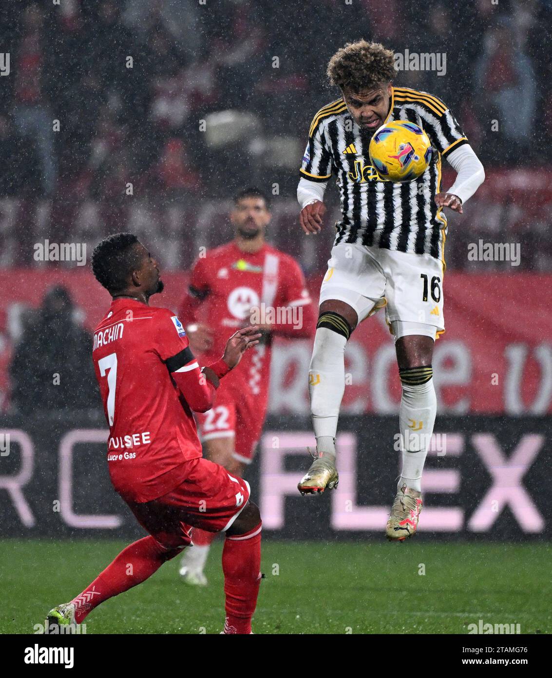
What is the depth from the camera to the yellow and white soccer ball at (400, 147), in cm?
866.4
